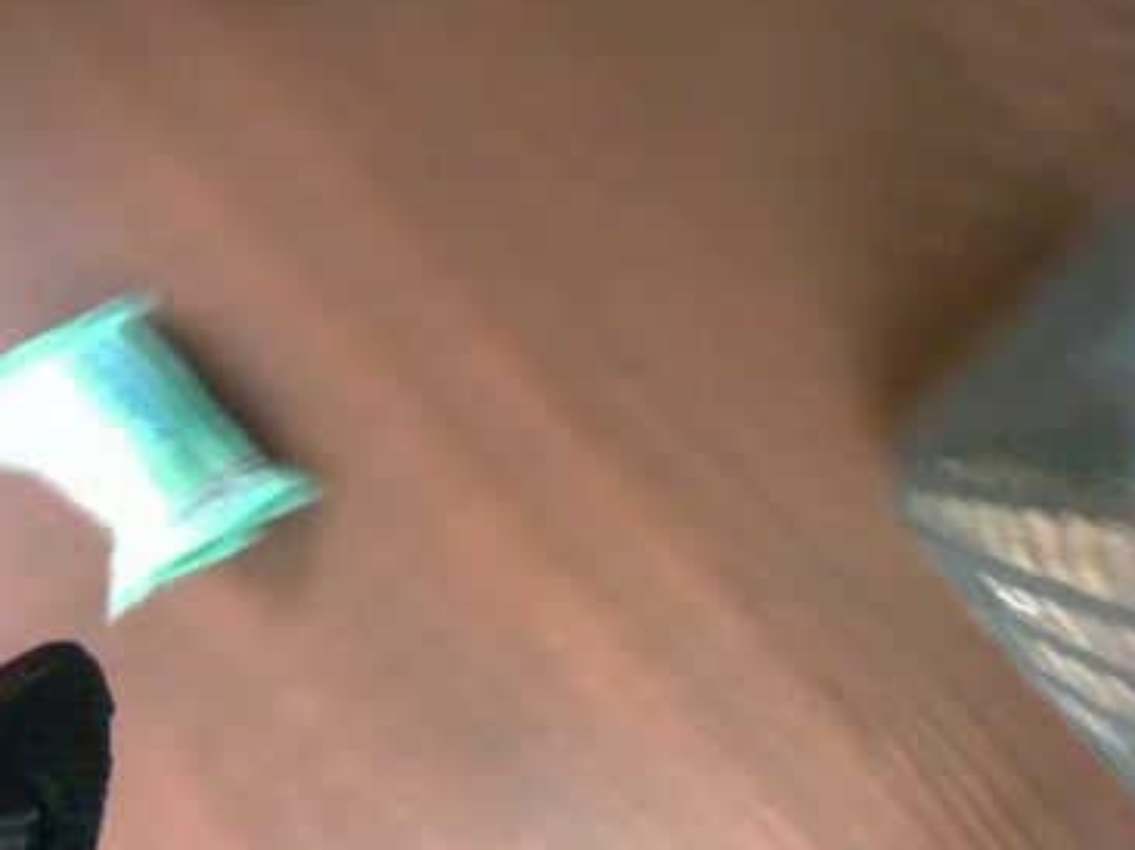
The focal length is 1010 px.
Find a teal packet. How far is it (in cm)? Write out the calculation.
Location: (128, 454)
Opposite edges: (27, 342), (219, 561)
Size in pixels = √((219 - 27)² + (561 - 342)²) = 291 px
Physical size ≈ 11.3 cm
Distance = focal length × physical size / size in pixels = 1010 × 11.3 / 291 = 39.2 cm
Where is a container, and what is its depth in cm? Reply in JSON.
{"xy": [1040, 556], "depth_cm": 42.4}
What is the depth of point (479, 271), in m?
0.454
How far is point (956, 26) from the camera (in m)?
0.513
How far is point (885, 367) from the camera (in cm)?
48.7
